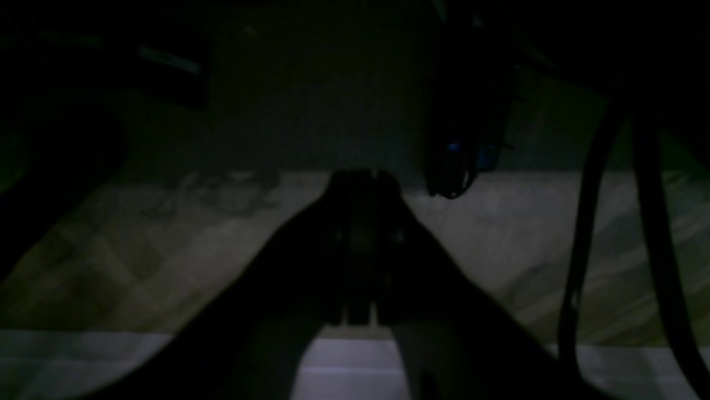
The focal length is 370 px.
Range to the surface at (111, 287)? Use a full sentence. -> Along the camera's viewing axis, the surface at (111, 287) is 86.0cm out.
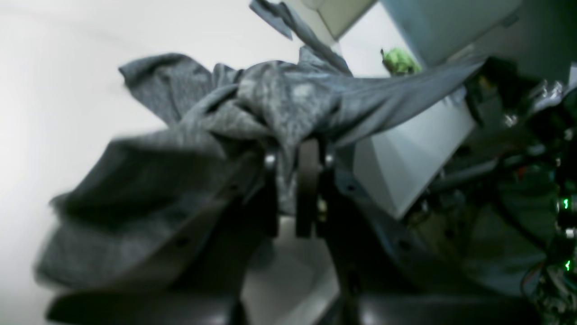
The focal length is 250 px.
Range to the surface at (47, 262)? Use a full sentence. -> Along the camera's viewing axis, the surface at (47, 262) is 15.8cm out.
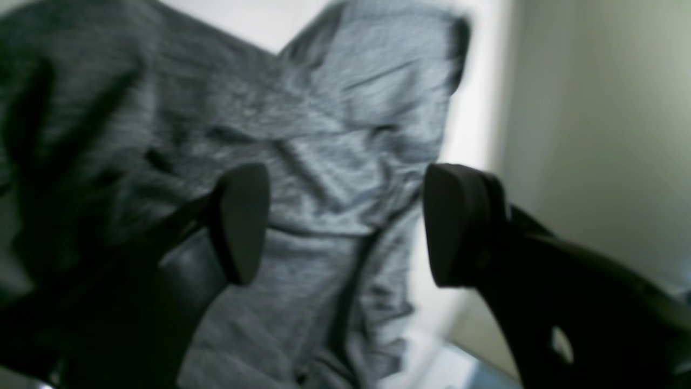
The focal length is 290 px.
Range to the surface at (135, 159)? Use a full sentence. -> Along the camera's viewing axis, the surface at (135, 159) is 12.8cm out.
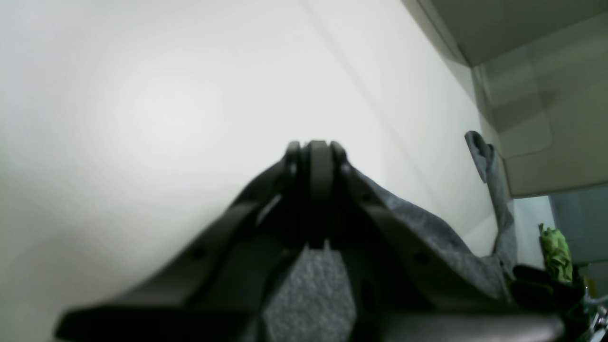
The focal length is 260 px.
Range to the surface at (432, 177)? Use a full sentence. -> Along the camera's viewing axis, the surface at (432, 177) is 33.9cm out.
